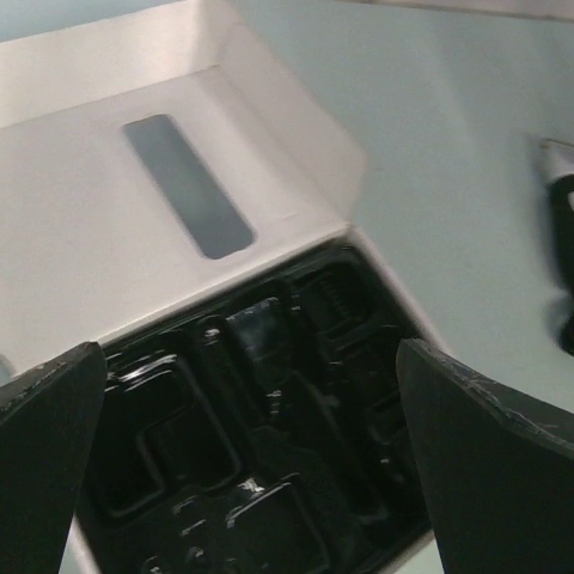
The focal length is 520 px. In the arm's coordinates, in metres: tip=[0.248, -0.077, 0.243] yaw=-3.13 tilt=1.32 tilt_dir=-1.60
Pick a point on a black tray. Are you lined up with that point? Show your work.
Black tray: pixel (252, 471)
Where the gripper would land if lowered straight down: (197, 450)
Error right in the picture ≈ 0.034 m
Error up in the picture ≈ -0.011 m
Picture right, in the arm's axes = (cos(yaw), sin(yaw)) = (cos(-3.13), sin(-3.13)) = (-1.000, -0.012)
Picture up, in the arm's axes = (-sin(yaw), cos(yaw)) = (0.012, -1.000)
Move = error right × picture right + error up × picture up = 0.034 × (-1.000, -0.012) + (-0.011) × (0.012, -1.000) = (-0.034, 0.011) m
Target = tip + move = (0.248, -0.077) + (-0.034, 0.011) = (0.214, -0.066) m
Length of the move = √((-0.034)² + 0.011²) = 0.036 m
Lined up (within 0.02 m)? 0.036 ≥ 0.02, so no
